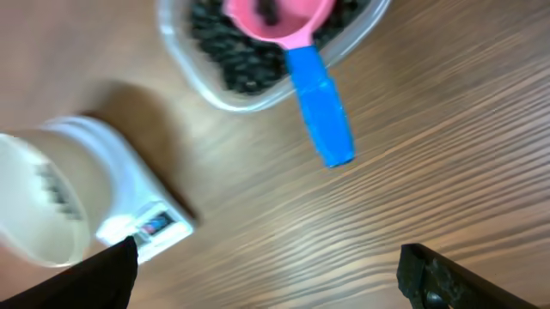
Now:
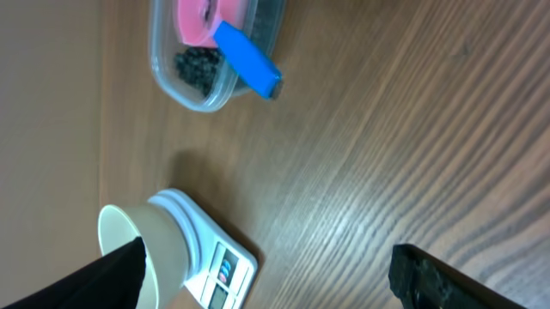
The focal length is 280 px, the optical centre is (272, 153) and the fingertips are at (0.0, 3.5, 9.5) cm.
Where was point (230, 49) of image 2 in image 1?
[313, 106]
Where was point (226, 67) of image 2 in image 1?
[287, 87]
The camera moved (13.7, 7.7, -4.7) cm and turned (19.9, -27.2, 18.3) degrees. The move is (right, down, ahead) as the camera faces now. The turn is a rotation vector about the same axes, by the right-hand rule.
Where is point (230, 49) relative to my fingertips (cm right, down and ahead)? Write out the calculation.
In image 1: (313, 106)
Lens distortion: small
Without the rotation = (313, 106) rotated by (-19.9, 27.2, -18.3) degrees = (465, 168)
Parallax in x = 465 − 230 = 235 px
Pixels from centre = 465 − 272 = 193 px
Depth = (focal length × move right − pixels from centre × move ahead) ÷ parallax = (280 × 13.7 − 193 × (-4.7)) ÷ 235 = (3836 − (-907.1)) ÷ 235 = 4743.1 ÷ 235 = 20.2 cm
Right of the camera = (x − centre x) × depth ÷ focal length = (230 − 272) × 20.2 ÷ 280 = -3.0 cm
Down from the camera = (y − centre y) × depth ÷ focal length = (49 − 153) × 20.2 ÷ 280 = -7.5 cm
From the fingertips = (right, down, depth) − fingertips = (-3.0, -7.5, 20.2) − (0.0, 3.5, 9.5) = (-3.0, -11.0, 10.7) cm
Would closing now pinch that exact spot? no
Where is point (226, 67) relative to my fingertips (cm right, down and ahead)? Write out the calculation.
In image 1: (287, 87)
Lens distortion: small
Without the rotation = (287, 87) rotated by (-19.9, 27.2, -18.3) degrees = (423, 159)
Parallax in x = 423 − 226 = 197 px
Pixels from centre = 423 − 272 = 151 px
Depth = (focal length × move right − pixels from centre × move ahead) ÷ parallax = (280 × 13.7 − 151 × (-4.7)) ÷ 197 = (3836 − (-709.7)) ÷ 197 = 4545.7 ÷ 197 = 23.1 cm
Right of the camera = (x − centre x) × depth ÷ focal length = (226 − 272) × 23.1 ÷ 280 = -3.8 cm
Down from the camera = (y − centre y) × depth ÷ focal length = (67 − 153) × 23.1 ÷ 280 = -7.1 cm
From the fingertips = (right, down, depth) − fingertips = (-3.8, -7.1, 23.1) − (0.0, 3.5, 9.5) = (-3.8, -10.6, 13.6) cm
Would closing now pinch that exact spot? no
